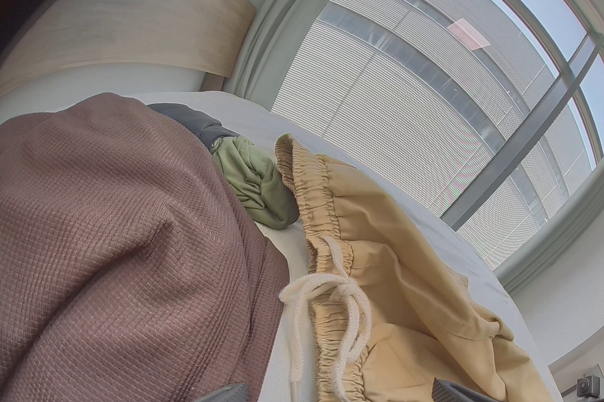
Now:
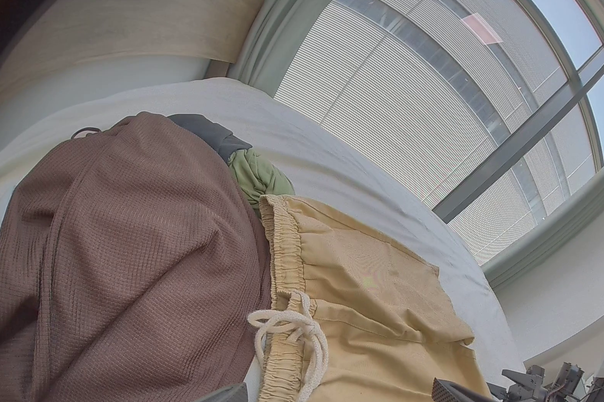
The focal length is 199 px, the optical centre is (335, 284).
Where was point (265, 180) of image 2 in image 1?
[260, 170]
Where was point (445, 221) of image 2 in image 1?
[454, 229]
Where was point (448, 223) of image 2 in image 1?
[456, 231]
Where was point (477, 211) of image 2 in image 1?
[481, 218]
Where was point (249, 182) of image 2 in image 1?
[239, 172]
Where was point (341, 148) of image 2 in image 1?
[342, 159]
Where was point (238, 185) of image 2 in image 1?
[223, 175]
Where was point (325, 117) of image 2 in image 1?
[324, 133]
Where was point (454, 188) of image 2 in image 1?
[457, 197]
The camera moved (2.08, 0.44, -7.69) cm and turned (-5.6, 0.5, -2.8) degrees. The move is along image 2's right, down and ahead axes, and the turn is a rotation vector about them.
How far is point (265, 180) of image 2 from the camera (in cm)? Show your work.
Same point in image 1: (260, 170)
Lens distortion: too large to triangulate
Depth by eye ≈ 24.2 cm
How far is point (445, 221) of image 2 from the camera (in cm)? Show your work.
Same point in image 1: (454, 229)
Lens distortion: too large to triangulate
Depth by eye ≈ 132.9 cm
